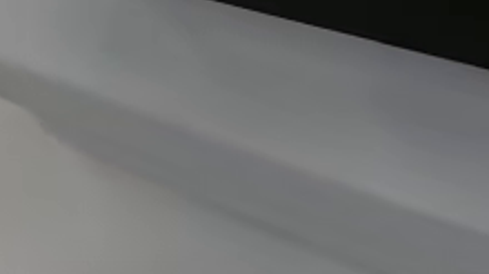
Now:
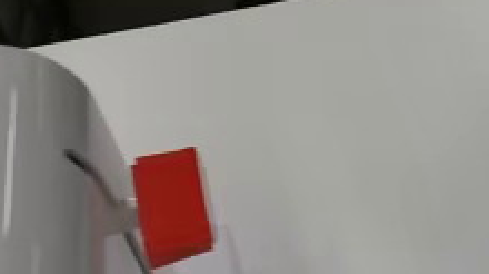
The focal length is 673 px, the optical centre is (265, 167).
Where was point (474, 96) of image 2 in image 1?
out of view
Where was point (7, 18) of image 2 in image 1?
out of view
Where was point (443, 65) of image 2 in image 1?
out of view
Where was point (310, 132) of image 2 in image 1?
out of view
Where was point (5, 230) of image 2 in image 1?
out of view
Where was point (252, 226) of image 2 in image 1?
out of view
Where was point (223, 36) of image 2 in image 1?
out of view
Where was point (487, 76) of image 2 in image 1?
out of view
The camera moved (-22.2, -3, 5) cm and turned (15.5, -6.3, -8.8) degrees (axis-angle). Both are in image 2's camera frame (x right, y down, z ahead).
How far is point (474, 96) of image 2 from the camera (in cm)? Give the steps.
In image 1: out of view, so can't triangulate
Depth by eye ~ 45.5 cm
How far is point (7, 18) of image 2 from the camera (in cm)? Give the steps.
In image 1: out of view, so can't triangulate
Depth by eye ~ 133.0 cm
